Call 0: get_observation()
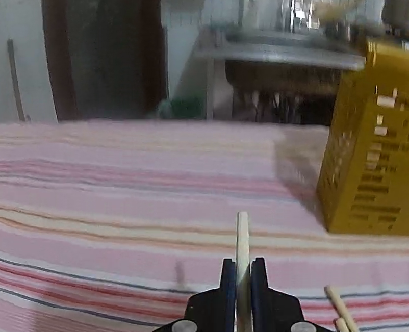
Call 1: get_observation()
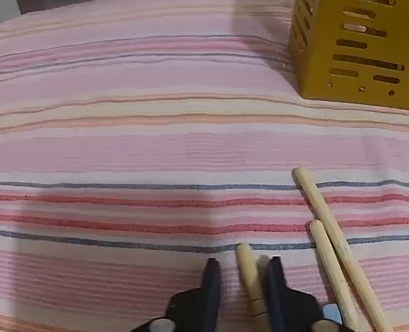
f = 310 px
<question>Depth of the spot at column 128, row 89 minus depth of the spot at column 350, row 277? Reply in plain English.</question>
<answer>About 8.5 cm further away.</answer>
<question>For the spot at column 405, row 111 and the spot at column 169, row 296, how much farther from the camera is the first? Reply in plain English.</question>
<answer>The gap is 6.5 cm.</answer>
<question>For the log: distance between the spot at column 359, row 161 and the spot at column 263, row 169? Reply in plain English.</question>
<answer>5.2 cm</answer>
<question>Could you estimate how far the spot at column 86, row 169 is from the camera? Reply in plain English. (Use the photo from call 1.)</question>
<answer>15.6 cm from the camera.</answer>
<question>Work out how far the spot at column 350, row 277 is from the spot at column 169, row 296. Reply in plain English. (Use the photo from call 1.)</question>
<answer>They're about 7.3 cm apart.</answer>
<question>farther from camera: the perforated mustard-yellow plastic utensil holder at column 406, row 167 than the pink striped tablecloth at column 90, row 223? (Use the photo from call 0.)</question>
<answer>no</answer>
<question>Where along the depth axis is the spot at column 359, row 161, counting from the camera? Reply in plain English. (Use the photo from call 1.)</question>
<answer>That's 15.0 cm.</answer>
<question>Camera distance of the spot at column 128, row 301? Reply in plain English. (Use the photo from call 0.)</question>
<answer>The camera is 20.5 cm from the spot at column 128, row 301.</answer>
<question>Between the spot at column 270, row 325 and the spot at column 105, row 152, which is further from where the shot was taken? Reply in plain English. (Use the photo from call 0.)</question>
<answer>The more distant is the spot at column 105, row 152.</answer>
